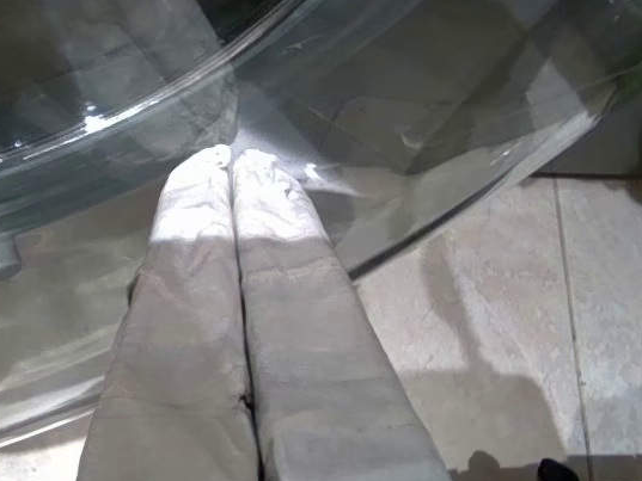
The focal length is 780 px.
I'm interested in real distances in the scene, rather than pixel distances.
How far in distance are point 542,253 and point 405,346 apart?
0.17 metres

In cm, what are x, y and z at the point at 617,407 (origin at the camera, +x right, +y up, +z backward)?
(26.0, -15.1, -77.2)

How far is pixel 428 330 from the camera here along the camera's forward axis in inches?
29.98

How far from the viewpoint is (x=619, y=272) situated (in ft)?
2.70

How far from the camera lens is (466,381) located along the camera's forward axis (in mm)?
752

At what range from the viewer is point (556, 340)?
0.78 metres

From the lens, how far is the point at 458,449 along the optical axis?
727 millimetres

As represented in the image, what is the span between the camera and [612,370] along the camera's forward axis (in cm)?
78.4

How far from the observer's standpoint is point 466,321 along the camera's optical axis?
30.40 inches

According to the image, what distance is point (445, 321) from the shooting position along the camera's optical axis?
768 mm

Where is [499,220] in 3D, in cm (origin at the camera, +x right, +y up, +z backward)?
(16.8, 2.1, -81.7)

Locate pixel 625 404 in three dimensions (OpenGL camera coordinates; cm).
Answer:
(26.7, -14.8, -77.5)

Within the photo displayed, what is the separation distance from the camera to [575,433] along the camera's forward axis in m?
0.76

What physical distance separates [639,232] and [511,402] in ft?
0.74
